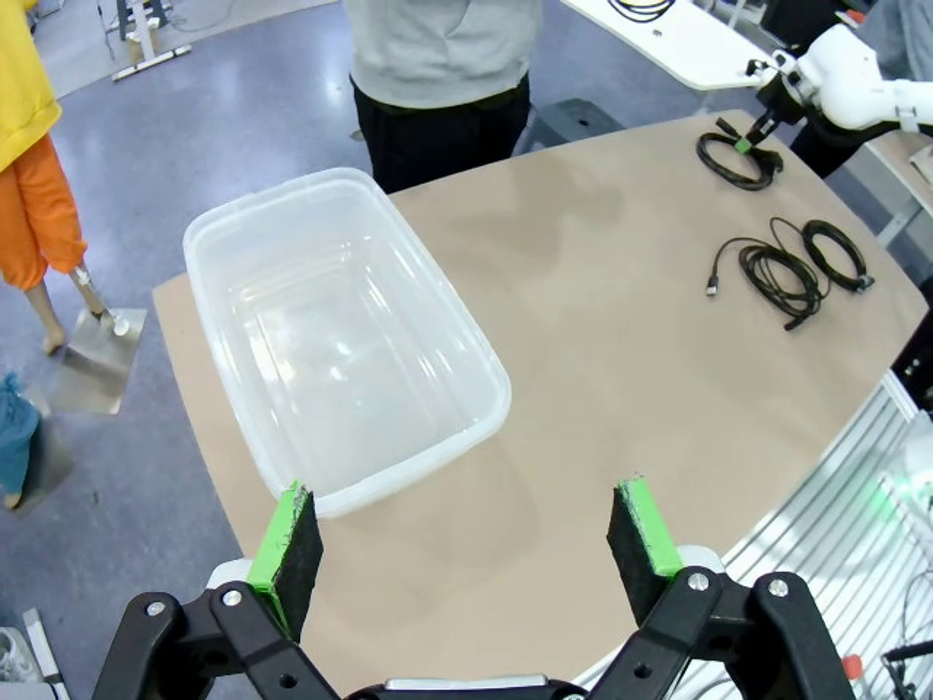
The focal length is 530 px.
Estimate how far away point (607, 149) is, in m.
0.802
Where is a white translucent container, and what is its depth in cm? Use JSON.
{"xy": [365, 378], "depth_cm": 53.2}
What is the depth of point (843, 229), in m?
0.820
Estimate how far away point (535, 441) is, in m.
0.532
